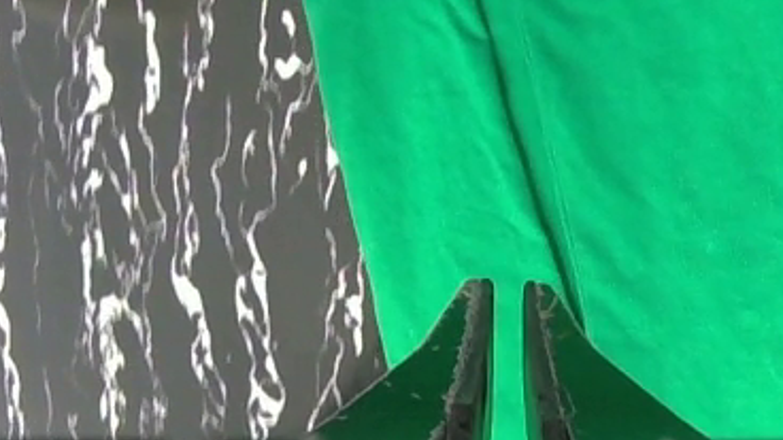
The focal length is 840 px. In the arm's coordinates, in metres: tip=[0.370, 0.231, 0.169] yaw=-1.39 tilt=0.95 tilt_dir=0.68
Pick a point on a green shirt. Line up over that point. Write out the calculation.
Green shirt: at (635, 58)
Spot straight below the gripper: (767, 222)
Error right in the image ≈ -0.045 m
Error up in the image ≈ 0.055 m
Image right, in the arm's axes = (cos(yaw), sin(yaw)) = (cos(-1.39), sin(-1.39)) = (0.180, -0.984)
Image up, in the arm's axes = (-sin(yaw), cos(yaw)) = (0.984, 0.180)
Move = error right · image right + error up · image up = -0.045 · (0.180, -0.984) + 0.055 · (0.984, 0.180) = (0.046, 0.054) m
New position = tip + move = (0.370, 0.231) + (0.046, 0.054) = (0.416, 0.285) m
Distance to move = √(0.046² + 0.054²) = 0.071 m
Lined up to begin with (within 0.02 m)? 0.071 ≥ 0.02, so no
